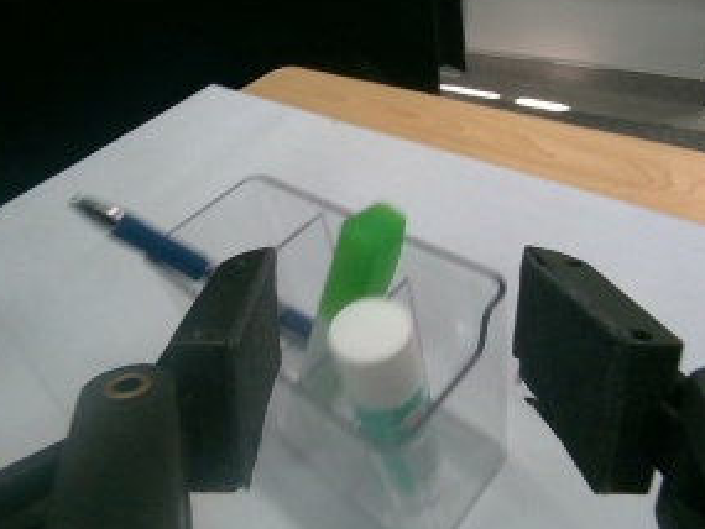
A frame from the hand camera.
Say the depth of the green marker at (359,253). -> ~17.0 cm
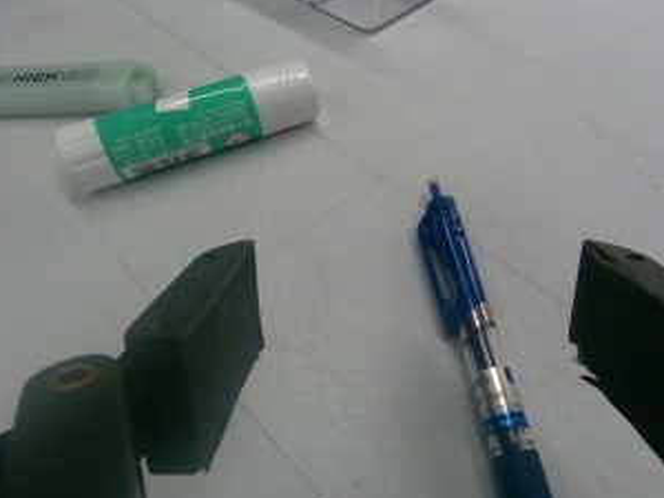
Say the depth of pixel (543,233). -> ~16.6 cm
